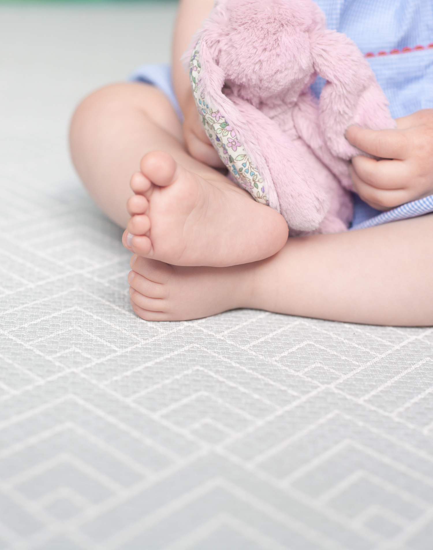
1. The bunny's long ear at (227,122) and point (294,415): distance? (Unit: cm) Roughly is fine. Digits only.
22
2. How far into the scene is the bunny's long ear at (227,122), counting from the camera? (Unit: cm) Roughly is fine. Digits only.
66
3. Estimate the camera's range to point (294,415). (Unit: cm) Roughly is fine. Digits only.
58
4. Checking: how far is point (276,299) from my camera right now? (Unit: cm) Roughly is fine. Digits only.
69
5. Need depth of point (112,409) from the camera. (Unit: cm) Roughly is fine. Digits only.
57
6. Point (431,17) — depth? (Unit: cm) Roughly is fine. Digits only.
77
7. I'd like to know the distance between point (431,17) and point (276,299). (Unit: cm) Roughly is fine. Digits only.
28
